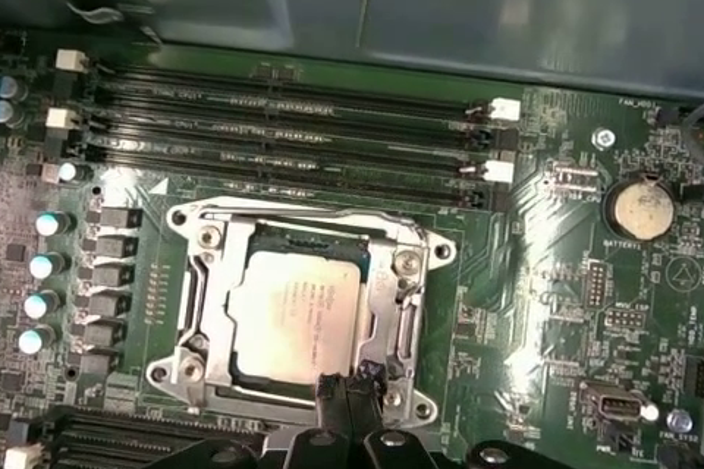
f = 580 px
Input: Seen from the camera, does reaching the coin battery located at (638, 205) from its right put the hand between the socket and the coin battery located at (638, 205)?
Output: no
Input: If a laser dot intended for the coin battery located at (638, 205) fell on the socket, would the dot be off to the right or left of where it should be?
Output: left
Input: Compared with the socket, does the coin battery located at (638, 205) have more room between it and the photo's top edge?
Output: no
